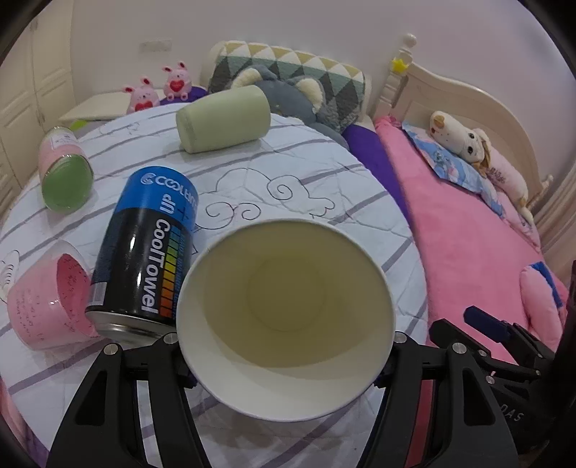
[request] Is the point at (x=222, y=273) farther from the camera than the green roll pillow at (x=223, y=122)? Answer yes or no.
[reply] no
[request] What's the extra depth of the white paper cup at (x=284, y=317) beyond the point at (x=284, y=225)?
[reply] It's 3.0 centimeters farther away.
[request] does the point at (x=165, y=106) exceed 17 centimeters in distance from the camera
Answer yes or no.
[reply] yes
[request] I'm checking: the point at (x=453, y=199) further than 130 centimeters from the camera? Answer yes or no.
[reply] no
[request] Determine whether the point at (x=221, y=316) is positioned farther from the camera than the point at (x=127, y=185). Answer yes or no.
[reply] no
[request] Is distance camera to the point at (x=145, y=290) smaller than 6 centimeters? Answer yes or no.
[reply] no
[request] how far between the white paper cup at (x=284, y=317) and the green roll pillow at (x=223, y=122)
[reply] Around 21.3 centimeters, point to point.
